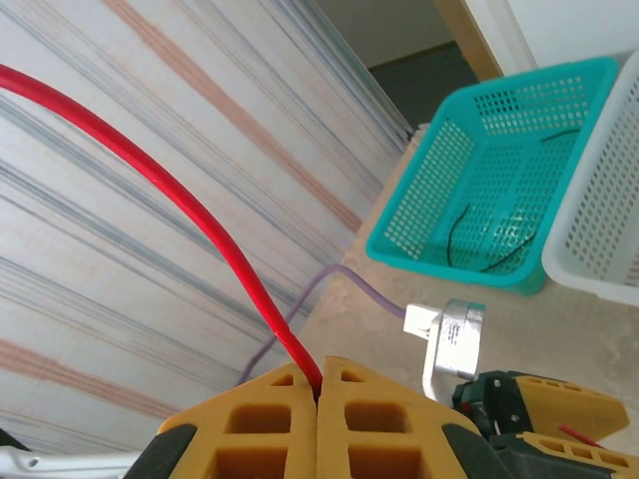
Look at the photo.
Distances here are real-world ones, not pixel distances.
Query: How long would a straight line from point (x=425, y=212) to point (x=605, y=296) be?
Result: Straight line: 33.7 centimetres.
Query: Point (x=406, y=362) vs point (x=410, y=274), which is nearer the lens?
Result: Point (x=406, y=362) sits closer.
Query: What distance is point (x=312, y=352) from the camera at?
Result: I'd estimate 72.7 centimetres.
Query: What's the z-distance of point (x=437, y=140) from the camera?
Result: It's roughly 68.2 centimetres from the lens.
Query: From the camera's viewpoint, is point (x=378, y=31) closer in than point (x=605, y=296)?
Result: Nope
